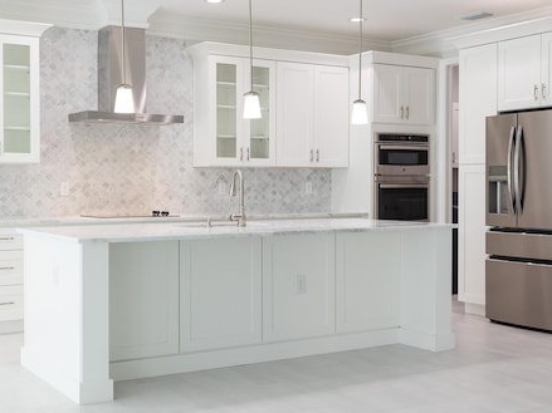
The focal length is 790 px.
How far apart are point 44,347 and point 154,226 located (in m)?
1.00

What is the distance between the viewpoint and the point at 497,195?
20.3 feet

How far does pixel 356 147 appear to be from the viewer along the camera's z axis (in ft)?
25.0

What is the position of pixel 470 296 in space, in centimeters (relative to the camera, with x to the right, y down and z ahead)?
(166, 77, 674)

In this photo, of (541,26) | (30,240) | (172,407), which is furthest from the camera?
(541,26)

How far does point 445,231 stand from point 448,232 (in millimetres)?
18

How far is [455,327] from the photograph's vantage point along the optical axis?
20.0 feet

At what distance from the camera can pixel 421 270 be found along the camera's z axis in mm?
5285

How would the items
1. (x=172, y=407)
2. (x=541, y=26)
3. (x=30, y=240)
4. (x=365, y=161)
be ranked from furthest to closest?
(x=365, y=161) > (x=541, y=26) > (x=30, y=240) > (x=172, y=407)

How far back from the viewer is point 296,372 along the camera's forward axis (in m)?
4.58

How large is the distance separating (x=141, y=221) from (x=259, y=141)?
4.82 ft

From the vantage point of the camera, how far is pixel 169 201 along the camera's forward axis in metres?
7.02

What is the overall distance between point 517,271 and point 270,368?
7.79ft

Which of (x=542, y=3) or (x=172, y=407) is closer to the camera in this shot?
(x=172, y=407)

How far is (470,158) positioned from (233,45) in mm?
2271

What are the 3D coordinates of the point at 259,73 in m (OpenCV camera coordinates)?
(-0.15, -1.21, 7.13)

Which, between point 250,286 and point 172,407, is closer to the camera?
point 172,407

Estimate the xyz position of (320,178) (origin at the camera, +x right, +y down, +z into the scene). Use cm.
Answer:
(44, -28, 795)

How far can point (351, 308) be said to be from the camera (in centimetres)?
522

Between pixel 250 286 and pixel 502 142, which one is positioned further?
pixel 502 142

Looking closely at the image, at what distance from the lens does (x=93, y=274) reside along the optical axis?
392 cm

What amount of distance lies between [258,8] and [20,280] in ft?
9.79

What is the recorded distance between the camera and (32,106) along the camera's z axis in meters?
6.07
